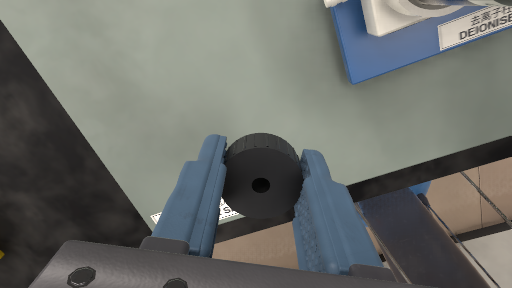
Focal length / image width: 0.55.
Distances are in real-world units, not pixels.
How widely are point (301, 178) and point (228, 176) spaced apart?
0.111 feet

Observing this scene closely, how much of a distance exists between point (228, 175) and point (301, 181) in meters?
0.034

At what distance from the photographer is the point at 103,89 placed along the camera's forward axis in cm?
23.8

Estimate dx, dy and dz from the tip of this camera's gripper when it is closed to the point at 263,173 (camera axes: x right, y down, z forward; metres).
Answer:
(0.001, 0.002, -0.020)

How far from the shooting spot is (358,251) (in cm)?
8.7

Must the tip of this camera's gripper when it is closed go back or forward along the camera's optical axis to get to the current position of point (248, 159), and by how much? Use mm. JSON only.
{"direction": "back", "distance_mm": 23}

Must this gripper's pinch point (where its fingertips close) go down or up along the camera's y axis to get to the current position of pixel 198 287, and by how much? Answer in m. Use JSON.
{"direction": "down", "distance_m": 0.017}

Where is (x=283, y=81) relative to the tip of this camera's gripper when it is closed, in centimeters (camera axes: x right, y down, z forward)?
(2.0, -6.2, 8.2)

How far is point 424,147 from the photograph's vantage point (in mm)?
261

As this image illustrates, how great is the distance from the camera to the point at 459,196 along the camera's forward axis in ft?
4.367

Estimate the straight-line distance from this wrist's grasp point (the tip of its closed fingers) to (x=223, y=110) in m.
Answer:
0.105

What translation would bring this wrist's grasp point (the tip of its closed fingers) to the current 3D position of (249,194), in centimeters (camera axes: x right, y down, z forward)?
(-0.6, 1.3, -1.4)

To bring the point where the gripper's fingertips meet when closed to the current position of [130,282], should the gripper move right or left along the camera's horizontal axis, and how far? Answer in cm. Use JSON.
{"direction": "left", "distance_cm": 2.7}

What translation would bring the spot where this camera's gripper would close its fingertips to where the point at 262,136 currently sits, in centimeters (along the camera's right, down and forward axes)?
(0.1, -1.5, -1.5)

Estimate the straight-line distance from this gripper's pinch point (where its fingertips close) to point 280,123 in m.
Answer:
0.104

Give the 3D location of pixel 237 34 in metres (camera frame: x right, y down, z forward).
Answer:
(-0.014, -0.083, 0.219)

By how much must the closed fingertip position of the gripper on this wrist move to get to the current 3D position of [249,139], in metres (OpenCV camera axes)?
(-0.006, -0.013, -0.016)

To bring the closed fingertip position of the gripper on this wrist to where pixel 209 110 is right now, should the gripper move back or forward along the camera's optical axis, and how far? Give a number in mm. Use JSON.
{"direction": "forward", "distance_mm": 93}

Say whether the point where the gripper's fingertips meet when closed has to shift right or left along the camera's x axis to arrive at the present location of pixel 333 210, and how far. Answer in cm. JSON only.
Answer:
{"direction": "right", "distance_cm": 2.5}

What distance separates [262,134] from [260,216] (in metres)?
0.041
